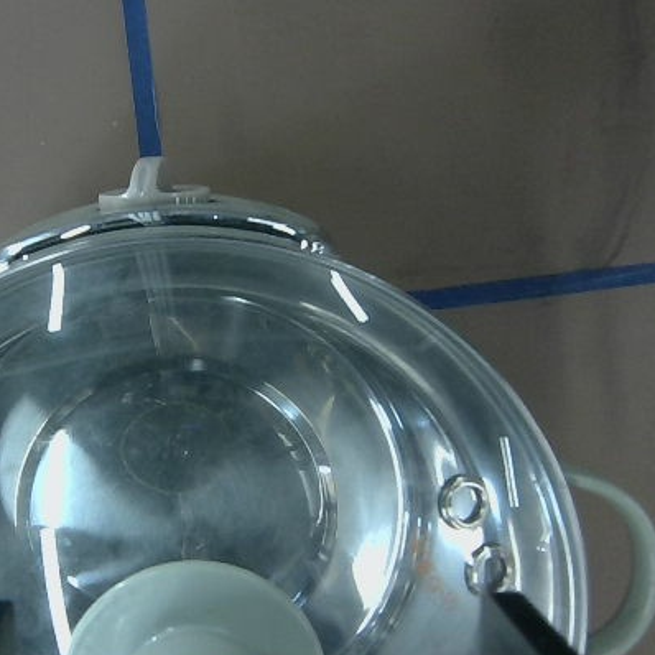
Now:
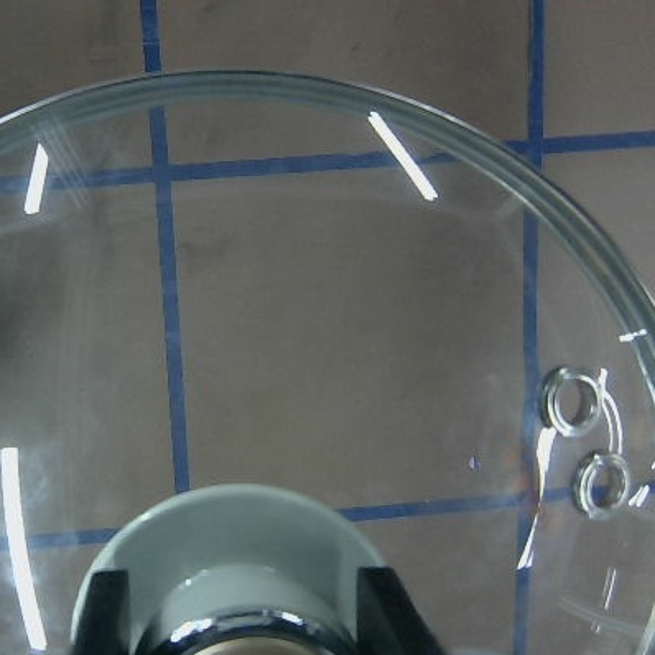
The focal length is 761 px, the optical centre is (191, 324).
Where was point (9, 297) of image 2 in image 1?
hidden
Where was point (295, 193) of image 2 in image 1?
out of view
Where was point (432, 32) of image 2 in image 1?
out of view
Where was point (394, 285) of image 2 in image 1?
out of view
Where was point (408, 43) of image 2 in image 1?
out of view
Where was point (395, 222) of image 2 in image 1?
out of view
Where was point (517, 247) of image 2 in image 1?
out of view
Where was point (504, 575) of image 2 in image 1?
out of view
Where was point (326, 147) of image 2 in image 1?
out of view
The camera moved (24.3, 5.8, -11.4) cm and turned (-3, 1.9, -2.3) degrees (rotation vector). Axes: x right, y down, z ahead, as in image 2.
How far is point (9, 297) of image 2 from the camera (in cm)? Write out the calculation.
Match in image 1: hidden, so can't triangulate
Depth ≈ 44.2 cm
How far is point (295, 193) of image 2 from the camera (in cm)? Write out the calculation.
Match in image 1: out of view, so can't triangulate
Depth ≈ 46.7 cm
